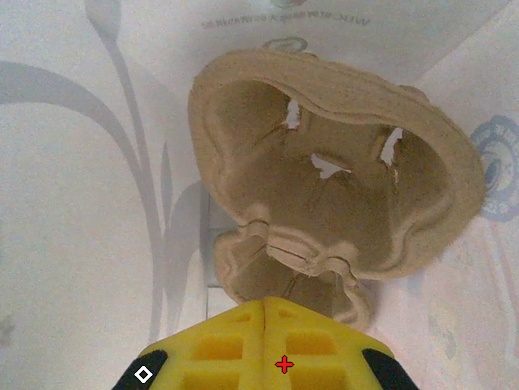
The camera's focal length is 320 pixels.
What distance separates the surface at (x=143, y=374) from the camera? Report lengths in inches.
2.2

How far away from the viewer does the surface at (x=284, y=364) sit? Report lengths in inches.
2.3

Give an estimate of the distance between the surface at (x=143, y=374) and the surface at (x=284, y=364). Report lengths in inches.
1.0

